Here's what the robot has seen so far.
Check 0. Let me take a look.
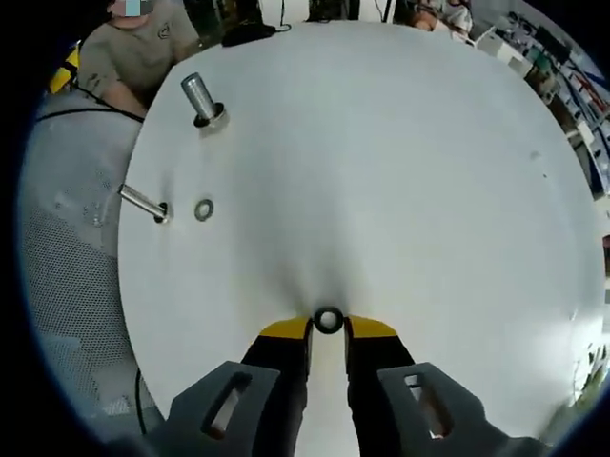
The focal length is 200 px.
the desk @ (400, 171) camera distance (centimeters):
15.4
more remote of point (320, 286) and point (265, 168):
point (265, 168)
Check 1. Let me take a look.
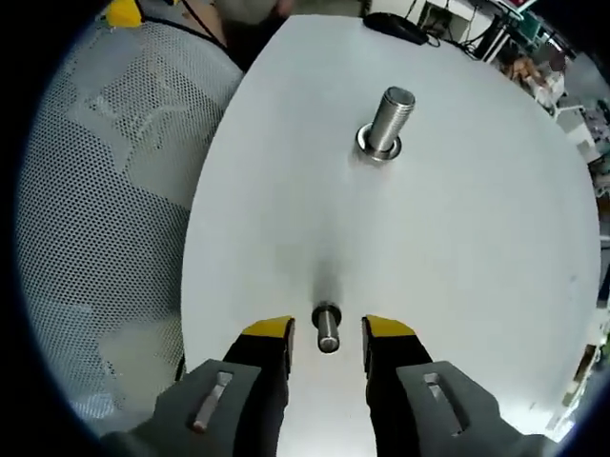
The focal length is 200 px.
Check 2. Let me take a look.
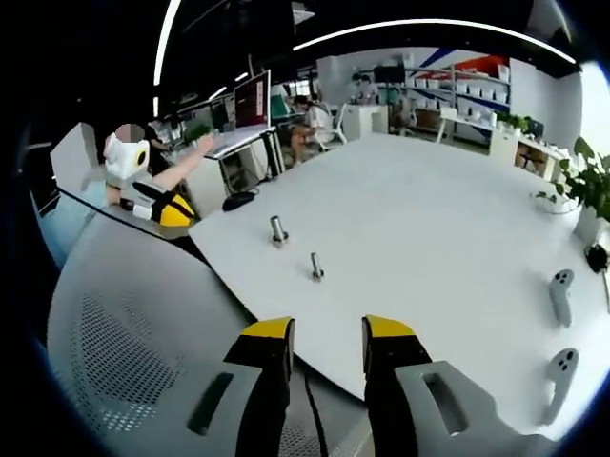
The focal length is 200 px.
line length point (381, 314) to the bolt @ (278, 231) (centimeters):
25.3
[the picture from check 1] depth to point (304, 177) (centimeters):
15.3
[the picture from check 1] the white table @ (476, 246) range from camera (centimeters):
14.1
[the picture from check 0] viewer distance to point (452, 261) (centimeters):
13.3
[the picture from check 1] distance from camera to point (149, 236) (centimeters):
13.3
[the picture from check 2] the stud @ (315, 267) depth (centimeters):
33.2
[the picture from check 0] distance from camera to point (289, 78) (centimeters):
19.4
